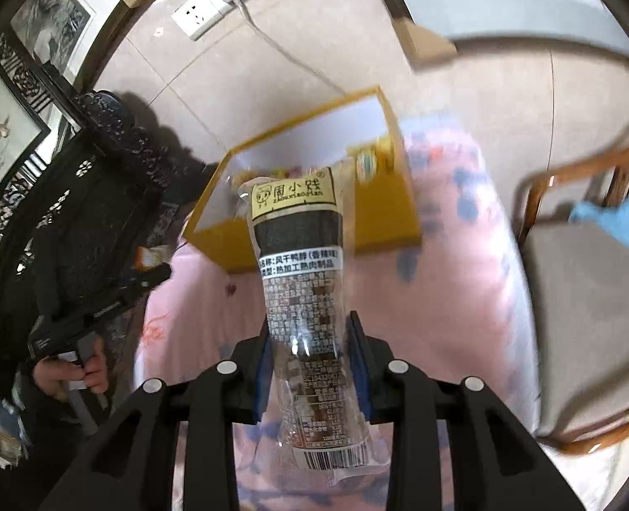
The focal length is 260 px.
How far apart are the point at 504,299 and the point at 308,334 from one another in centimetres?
22.8

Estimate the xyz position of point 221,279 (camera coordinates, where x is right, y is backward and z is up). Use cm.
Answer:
(-17.1, -44.8, -4.5)

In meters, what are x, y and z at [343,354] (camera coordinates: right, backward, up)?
(0.012, -0.098, -0.040)

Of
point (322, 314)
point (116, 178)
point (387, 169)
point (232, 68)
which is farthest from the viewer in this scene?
point (116, 178)

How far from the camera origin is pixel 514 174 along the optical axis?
48.6 centimetres

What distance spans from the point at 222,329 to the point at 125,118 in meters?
0.520

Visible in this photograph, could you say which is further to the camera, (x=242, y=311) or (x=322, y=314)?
(x=242, y=311)

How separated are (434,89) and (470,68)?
3.60 inches

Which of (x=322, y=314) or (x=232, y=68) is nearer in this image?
(x=322, y=314)

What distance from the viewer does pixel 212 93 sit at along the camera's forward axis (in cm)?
44.4

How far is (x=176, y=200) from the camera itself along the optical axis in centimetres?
62.4

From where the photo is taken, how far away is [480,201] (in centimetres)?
27.6

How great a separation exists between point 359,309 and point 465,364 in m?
0.137

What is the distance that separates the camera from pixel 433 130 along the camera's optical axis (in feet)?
1.290

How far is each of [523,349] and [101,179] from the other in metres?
0.829

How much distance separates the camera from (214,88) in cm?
43.5

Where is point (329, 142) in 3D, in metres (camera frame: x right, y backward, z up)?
(0.026, -0.432, 0.204)

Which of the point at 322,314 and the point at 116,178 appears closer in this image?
the point at 322,314

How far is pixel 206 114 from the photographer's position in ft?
1.616

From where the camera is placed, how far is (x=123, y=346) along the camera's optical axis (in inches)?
16.57

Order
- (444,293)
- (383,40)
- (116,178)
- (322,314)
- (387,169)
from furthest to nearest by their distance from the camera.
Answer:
(116,178)
(383,40)
(387,169)
(444,293)
(322,314)

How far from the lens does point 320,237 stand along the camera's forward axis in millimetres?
96

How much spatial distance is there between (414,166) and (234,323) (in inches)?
14.80
